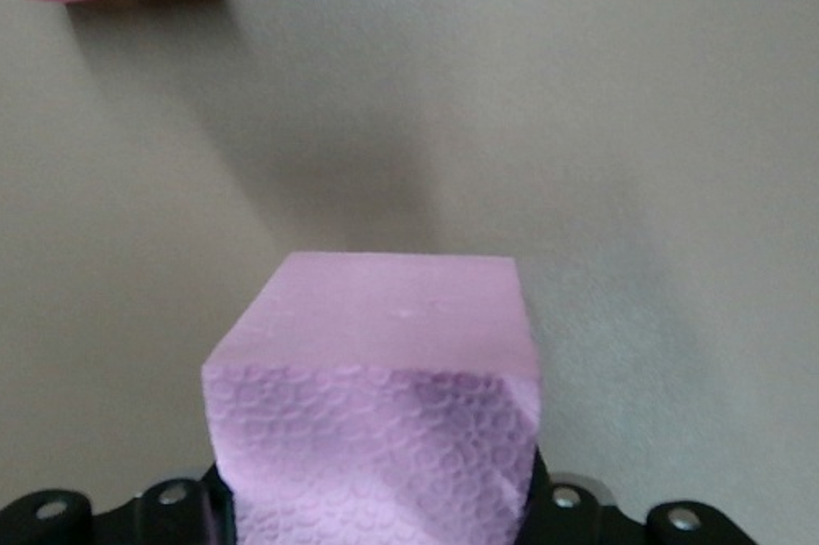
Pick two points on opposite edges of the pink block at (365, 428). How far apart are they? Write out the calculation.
Actual span ≈ 5.8 cm
Endpoints: (210, 428), (538, 428)
Span in pixels = 538 - 210 = 328 px
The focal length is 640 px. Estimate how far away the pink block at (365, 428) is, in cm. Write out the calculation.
Distance from the camera = focal length * actual span / span in pixels = 640 * 5.8 / 328 = 11.3 cm
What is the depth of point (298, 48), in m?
0.228
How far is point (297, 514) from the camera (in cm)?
11.6
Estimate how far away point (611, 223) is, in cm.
24.2
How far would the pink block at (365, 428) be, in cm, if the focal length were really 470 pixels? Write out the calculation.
Distance from the camera = focal length * actual span / span in pixels = 470 * 5.8 / 328 = 8.3 cm
